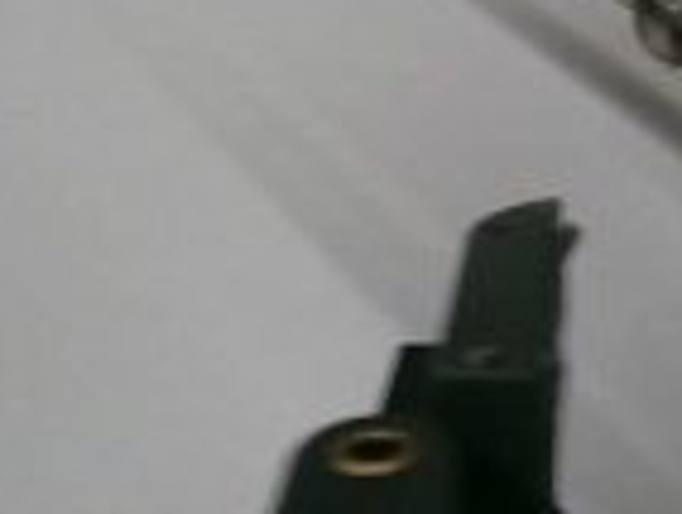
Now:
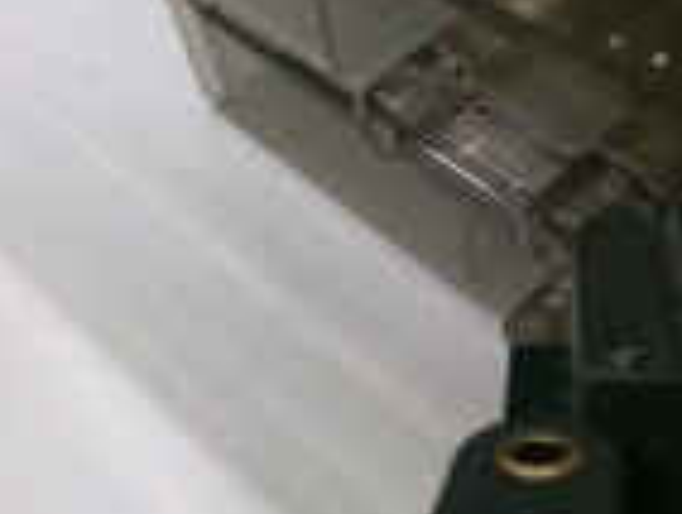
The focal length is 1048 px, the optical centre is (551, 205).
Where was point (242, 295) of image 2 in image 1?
hidden
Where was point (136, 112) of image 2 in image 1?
out of view
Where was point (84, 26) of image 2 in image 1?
out of view
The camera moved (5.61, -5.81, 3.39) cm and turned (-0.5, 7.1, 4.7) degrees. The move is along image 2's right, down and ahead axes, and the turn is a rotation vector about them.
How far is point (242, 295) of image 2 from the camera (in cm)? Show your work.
In image 1: hidden, so can't triangulate
Depth ≈ 20.7 cm
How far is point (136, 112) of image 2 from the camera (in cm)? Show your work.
In image 1: out of view, so can't triangulate
Depth ≈ 23.7 cm
